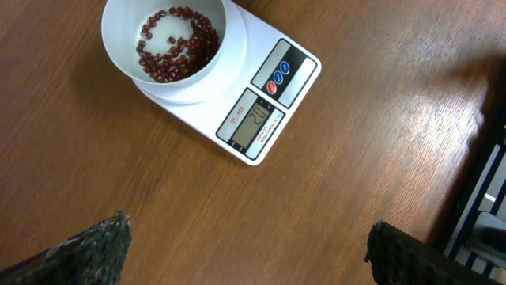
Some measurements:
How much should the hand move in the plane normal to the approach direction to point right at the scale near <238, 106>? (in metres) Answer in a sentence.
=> To center the scale near <238, 106> on the tool axis, the gripper moves 0.017 m to the left and 0.021 m down.
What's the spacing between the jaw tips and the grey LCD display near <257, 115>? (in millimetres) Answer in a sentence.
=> The distance separating the grey LCD display near <257, 115> from the fingertips is 214 mm.
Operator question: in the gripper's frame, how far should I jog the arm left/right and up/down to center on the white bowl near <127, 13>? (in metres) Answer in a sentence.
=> To center the white bowl near <127, 13> on the tool axis, the gripper moves 0.129 m to the left and 0.077 m up.
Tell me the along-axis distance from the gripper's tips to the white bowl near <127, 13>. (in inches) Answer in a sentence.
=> Along the gripper's pointing direction, the white bowl near <127, 13> lies ahead of the fingertips by 8.8 in.
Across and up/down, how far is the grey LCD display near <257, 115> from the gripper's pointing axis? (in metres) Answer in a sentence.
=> The in-plane displacement from the gripper axis to the grey LCD display near <257, 115> amounts to 0.005 m to the right and 0.031 m down.
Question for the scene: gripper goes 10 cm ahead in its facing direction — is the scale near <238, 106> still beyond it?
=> Yes
